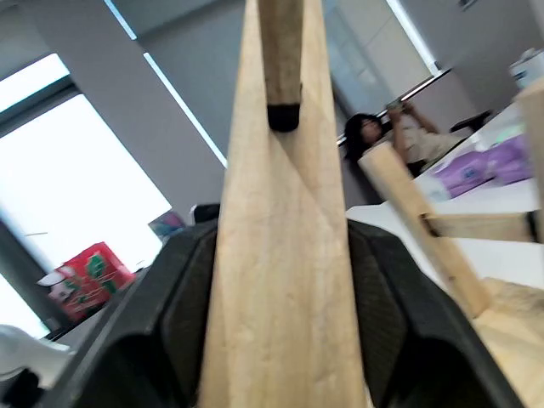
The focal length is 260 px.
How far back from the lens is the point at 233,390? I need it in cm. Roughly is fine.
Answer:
It's about 6 centimetres away.
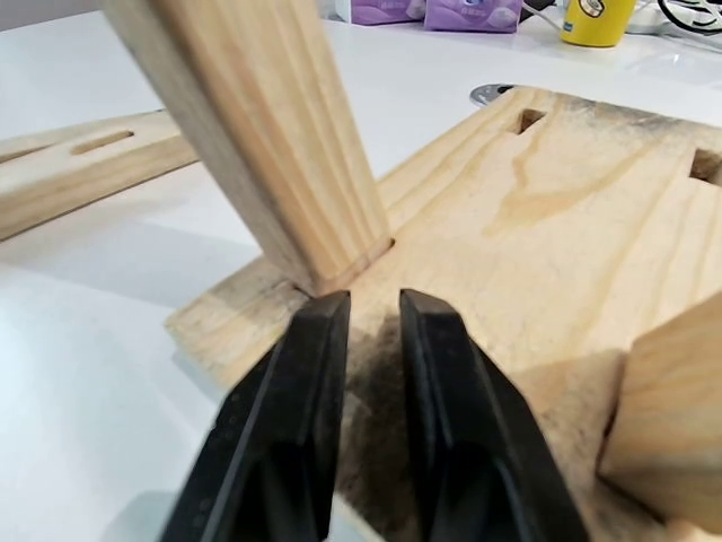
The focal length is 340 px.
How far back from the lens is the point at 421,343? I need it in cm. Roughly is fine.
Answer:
It's about 7 centimetres away.
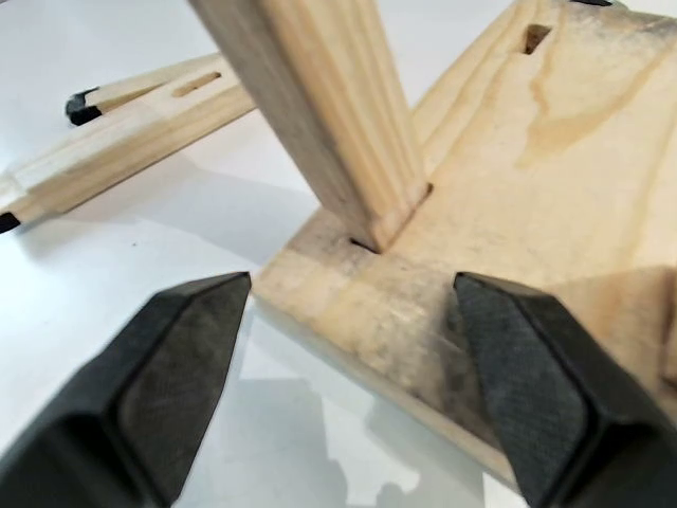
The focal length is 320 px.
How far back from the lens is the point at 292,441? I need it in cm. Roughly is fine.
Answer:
It's about 11 centimetres away.
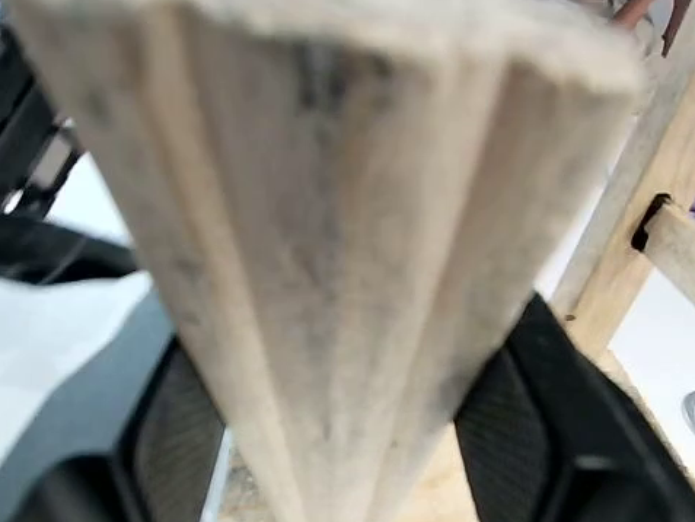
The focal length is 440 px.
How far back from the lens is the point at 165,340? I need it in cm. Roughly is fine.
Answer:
It's about 6 centimetres away.
